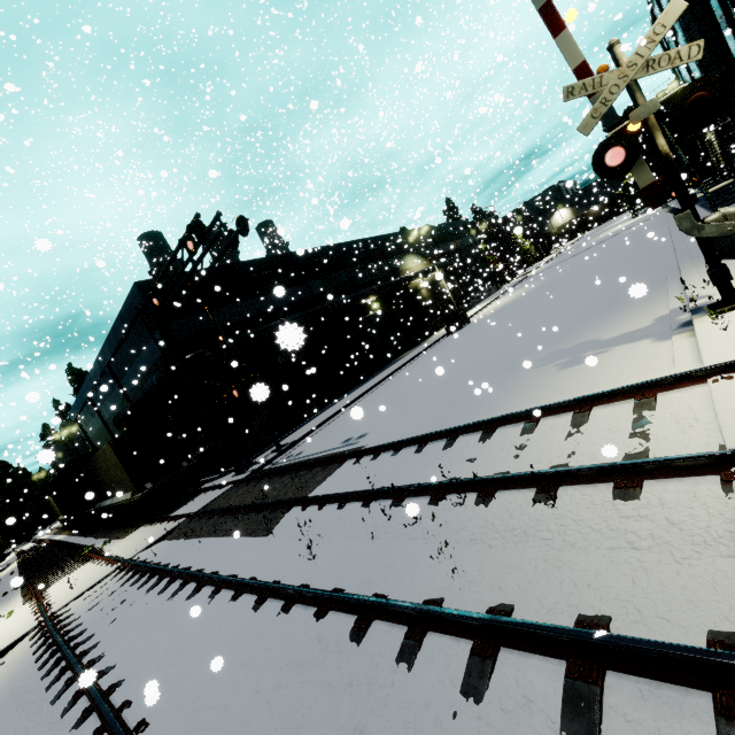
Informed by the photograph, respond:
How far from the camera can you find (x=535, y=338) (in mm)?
13609

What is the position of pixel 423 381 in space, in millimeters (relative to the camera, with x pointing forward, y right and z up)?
(16891, 2560, -660)

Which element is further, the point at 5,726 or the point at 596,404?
the point at 5,726

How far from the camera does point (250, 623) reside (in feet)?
17.1

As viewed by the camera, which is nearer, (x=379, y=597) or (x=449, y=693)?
(x=449, y=693)

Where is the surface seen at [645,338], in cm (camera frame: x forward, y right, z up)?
(816, 618, 65)

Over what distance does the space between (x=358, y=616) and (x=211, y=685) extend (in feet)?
6.73

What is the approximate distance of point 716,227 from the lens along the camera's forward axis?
6.27 metres

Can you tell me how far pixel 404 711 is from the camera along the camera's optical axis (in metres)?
2.89

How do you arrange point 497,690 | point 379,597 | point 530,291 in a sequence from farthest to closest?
point 530,291, point 379,597, point 497,690

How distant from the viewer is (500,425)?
7090 mm

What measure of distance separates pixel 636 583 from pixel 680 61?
7.93m

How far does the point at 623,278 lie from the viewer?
24.9ft

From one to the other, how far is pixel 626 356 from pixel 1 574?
158ft

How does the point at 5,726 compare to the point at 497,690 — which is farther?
the point at 5,726

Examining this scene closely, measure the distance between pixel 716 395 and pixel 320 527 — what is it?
6.52 metres

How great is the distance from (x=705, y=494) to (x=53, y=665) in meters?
11.1

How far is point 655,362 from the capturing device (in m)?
6.81

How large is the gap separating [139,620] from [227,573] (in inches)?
81.7

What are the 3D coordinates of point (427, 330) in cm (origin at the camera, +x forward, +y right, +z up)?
(3594, 590, 365)

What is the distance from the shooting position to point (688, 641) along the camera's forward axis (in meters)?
2.34

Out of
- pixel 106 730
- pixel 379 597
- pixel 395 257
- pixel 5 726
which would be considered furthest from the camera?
pixel 395 257

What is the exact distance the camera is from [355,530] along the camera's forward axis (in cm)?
641
